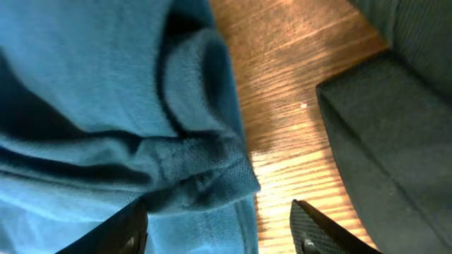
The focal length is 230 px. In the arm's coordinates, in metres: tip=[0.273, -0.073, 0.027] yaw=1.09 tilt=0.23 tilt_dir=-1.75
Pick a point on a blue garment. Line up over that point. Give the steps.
Blue garment: pixel (109, 137)
Spot straight below the gripper: (233, 175)
Error right in the picture ≈ -0.066 m
Error up in the picture ≈ 0.013 m
Picture right, in the arm's axes = (cos(yaw), sin(yaw)) = (cos(1.09), sin(1.09)) = (0.462, 0.887)
Picture up, in the arm's axes = (-sin(yaw), cos(yaw)) = (-0.887, 0.462)
Move = error right · picture right + error up · picture up = -0.066 · (0.462, 0.887) + 0.013 · (-0.887, 0.462) = (-0.042, -0.053) m
Target = tip + move = (0.273, -0.073) + (-0.042, -0.053) = (0.231, -0.126) m
Distance to move = √((-0.042)² + (-0.053)²) = 0.068 m
Lined up before the move (within 0.02 m)? 0.068 ≥ 0.02, so no
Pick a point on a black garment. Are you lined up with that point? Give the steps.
Black garment: pixel (385, 103)
Spot straight below the gripper: (233, 175)
Error right in the picture ≈ 0.052 m
Error up in the picture ≈ 0.047 m
Picture right, in the arm's axes = (cos(yaw), sin(yaw)) = (cos(1.09), sin(1.09)) = (0.462, 0.887)
Picture up, in the arm's axes = (-sin(yaw), cos(yaw)) = (-0.887, 0.462)
Move = error right · picture right + error up · picture up = 0.052 · (0.462, 0.887) + 0.047 · (-0.887, 0.462) = (-0.018, 0.068) m
Target = tip + move = (0.273, -0.073) + (-0.018, 0.068) = (0.255, -0.005) m
Distance to move = √((-0.018)² + 0.068²) = 0.070 m
Lined up (within 0.02 m)? 0.070 ≥ 0.02, so no
